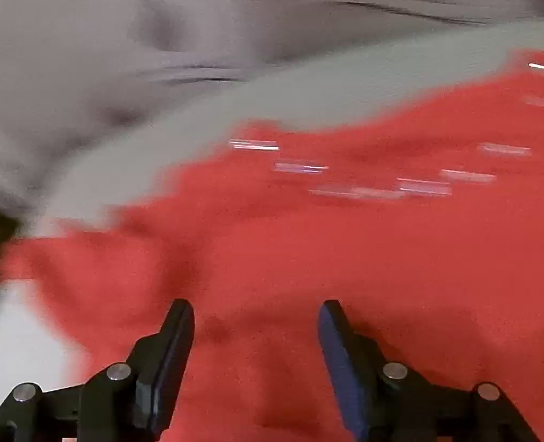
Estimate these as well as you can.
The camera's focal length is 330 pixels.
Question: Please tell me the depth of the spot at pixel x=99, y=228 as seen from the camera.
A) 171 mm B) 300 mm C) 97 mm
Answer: B) 300 mm

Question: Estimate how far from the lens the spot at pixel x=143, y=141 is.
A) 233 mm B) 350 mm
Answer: B) 350 mm

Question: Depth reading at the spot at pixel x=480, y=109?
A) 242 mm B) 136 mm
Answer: B) 136 mm

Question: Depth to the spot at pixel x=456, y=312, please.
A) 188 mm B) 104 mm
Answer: B) 104 mm

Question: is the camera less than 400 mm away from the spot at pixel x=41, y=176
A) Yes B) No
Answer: B) No

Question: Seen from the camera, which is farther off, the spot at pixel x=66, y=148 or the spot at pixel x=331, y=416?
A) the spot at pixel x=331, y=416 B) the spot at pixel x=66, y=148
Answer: B) the spot at pixel x=66, y=148

